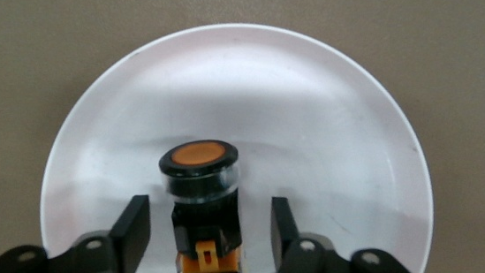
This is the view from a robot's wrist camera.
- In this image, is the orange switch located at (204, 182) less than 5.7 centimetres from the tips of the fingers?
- yes
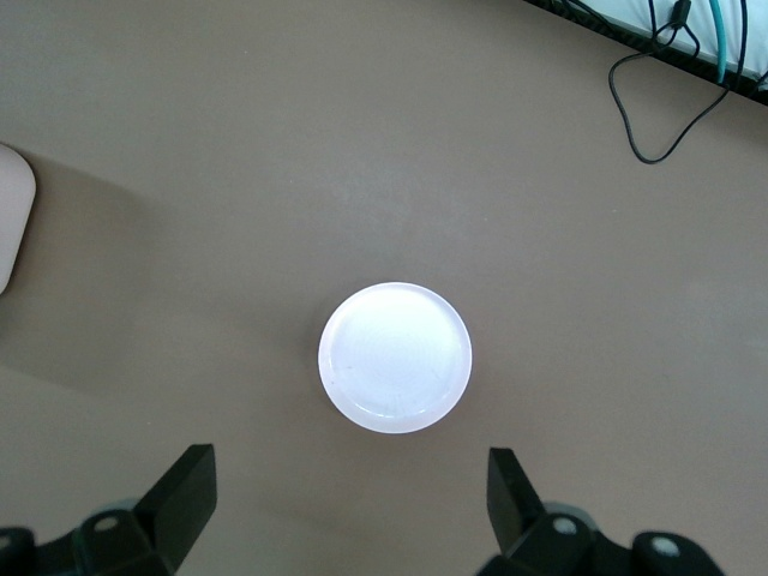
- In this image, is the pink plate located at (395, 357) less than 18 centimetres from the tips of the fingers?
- no
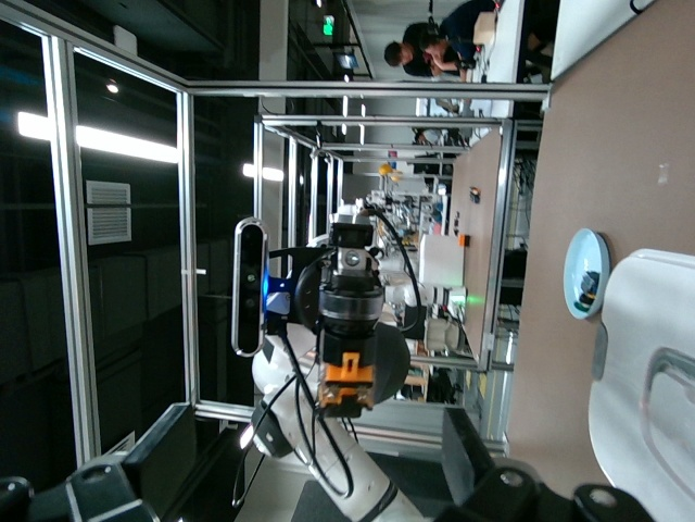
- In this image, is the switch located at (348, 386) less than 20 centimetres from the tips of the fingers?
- yes
